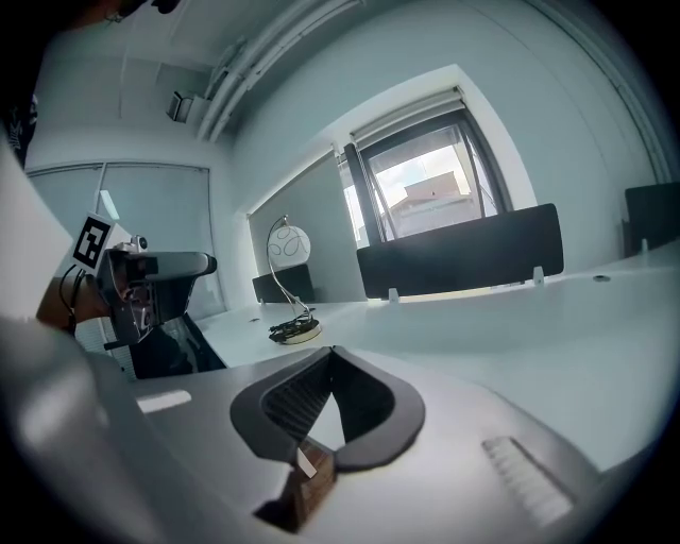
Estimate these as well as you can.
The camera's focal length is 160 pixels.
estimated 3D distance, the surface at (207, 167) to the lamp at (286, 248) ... 1932 millimetres
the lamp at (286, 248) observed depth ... 424 millimetres
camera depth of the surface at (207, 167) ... 1302 millimetres
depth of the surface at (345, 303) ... 812 millimetres
